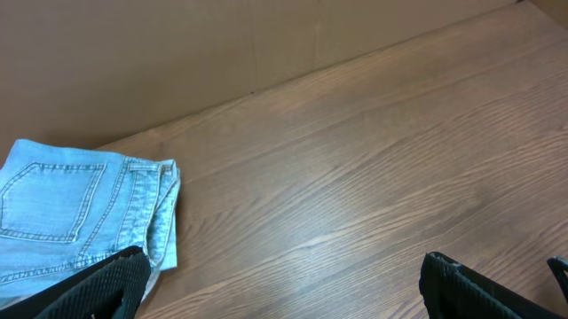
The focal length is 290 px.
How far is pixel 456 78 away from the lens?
0.733 meters

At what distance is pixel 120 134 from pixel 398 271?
648 mm

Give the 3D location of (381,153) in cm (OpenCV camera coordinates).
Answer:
(21.1, -1.4, 63.8)

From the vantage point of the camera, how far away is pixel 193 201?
58.9 centimetres

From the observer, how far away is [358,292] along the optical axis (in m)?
0.515

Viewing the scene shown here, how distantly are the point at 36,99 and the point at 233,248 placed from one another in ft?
1.440

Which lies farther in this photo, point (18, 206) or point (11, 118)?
point (11, 118)

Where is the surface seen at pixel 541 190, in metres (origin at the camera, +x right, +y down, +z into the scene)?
(0.538, 0.063, 0.598)

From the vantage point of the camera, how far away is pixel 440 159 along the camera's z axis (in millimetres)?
630

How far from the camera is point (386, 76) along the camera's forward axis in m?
0.734

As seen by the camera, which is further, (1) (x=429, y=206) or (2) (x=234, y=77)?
(2) (x=234, y=77)

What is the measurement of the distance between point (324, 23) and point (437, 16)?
1.170ft

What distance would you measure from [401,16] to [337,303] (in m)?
0.666

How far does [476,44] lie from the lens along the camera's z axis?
2.576 feet

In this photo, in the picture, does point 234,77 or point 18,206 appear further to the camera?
point 234,77

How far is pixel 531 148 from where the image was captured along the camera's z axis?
642mm

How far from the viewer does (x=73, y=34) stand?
43.6 centimetres
